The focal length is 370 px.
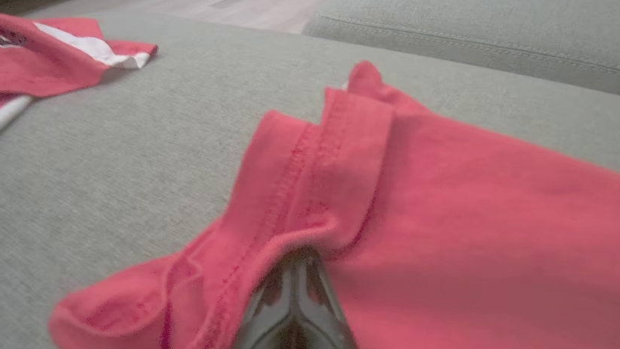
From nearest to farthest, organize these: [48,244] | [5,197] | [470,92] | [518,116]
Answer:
[48,244] < [5,197] < [518,116] < [470,92]

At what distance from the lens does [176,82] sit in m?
0.25

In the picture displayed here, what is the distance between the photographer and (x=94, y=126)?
204mm

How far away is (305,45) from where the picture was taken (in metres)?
0.31

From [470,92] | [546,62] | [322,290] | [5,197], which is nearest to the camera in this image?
[322,290]

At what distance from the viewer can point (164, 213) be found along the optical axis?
14.7cm

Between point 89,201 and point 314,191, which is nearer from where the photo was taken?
point 314,191

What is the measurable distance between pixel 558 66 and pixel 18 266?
1.584ft

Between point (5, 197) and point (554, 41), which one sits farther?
point (554, 41)

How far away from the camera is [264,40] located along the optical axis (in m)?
0.32

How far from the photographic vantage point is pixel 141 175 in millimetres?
168

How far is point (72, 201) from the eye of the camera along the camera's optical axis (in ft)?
0.51

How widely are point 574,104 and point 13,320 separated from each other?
0.29 meters

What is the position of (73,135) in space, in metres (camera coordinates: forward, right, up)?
(0.199, -0.128, 0.022)

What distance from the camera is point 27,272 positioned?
0.417ft

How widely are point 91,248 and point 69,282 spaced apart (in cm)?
1.5

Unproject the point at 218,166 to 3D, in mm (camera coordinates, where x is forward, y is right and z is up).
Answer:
(171, -42, 4)

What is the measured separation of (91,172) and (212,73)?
0.375 feet

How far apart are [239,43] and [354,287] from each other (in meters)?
0.27

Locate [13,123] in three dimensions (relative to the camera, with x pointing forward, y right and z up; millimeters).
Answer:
(214, -175, 31)

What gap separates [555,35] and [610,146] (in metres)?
0.29

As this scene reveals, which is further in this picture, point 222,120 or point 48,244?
point 222,120

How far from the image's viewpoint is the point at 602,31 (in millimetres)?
415
